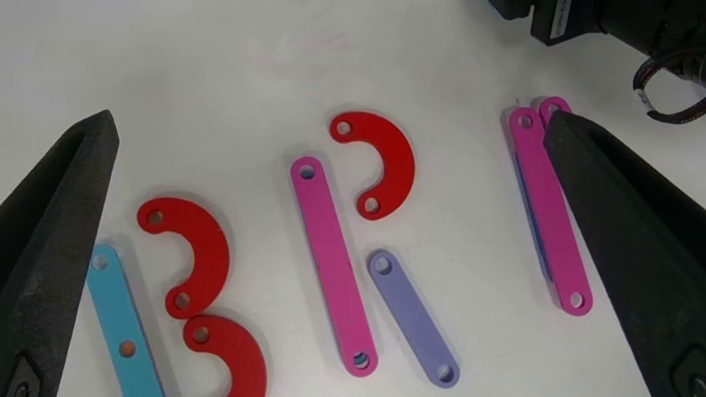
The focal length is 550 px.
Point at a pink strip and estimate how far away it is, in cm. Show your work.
Pixel: (307, 171)
Endpoints: (302, 157), (365, 376)
Size in the image = √((365 − 302)² + (376 − 157)²) = 228 px
Physical size ≈ 13.3 cm
Distance from the camera = focal length × physical size ÷ size in the image = 550 × 13.3 ÷ 228 = 32.1 cm
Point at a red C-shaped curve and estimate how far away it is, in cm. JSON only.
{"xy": [178, 216], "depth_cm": 32.5}
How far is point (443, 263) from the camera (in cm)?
33.7
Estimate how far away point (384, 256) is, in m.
0.33
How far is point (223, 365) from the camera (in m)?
0.32
